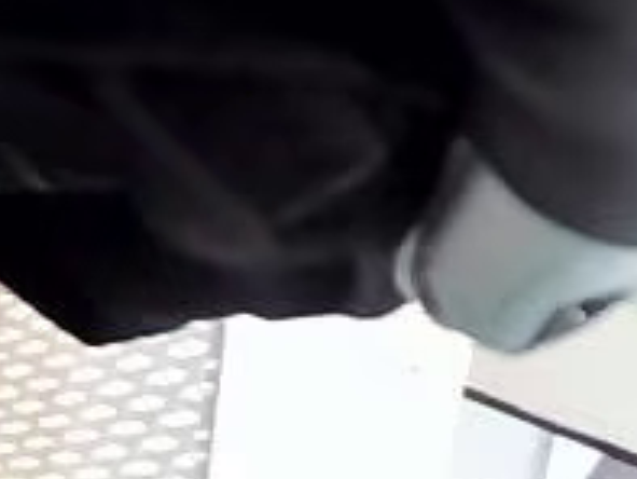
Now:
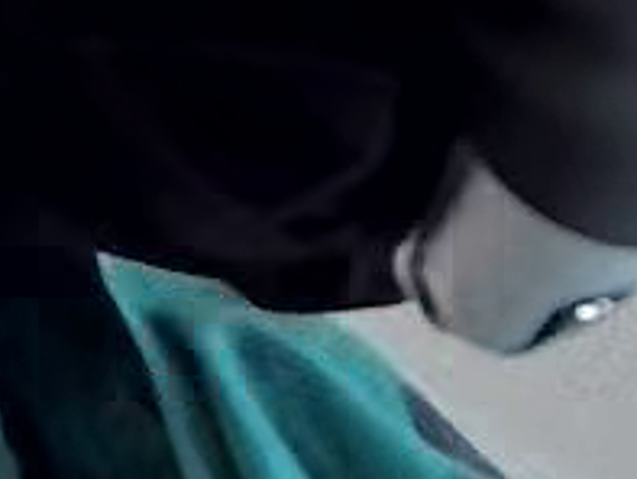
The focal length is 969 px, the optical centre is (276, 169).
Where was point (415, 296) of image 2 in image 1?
on the gripper
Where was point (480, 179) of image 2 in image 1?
on the gripper
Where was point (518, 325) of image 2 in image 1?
on the gripper
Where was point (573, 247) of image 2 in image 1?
on the gripper
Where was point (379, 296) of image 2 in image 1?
on the gripper
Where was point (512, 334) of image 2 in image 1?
on the gripper
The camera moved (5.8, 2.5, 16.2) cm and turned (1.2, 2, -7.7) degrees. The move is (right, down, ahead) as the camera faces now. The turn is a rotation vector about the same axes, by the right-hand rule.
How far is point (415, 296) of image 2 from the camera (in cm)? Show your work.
Match in image 1: it moves with the camera, so can't triangulate
Depth ≈ 9.1 cm
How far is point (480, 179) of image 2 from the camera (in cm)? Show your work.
Match in image 1: it moves with the camera, so can't triangulate
Depth ≈ 7.8 cm
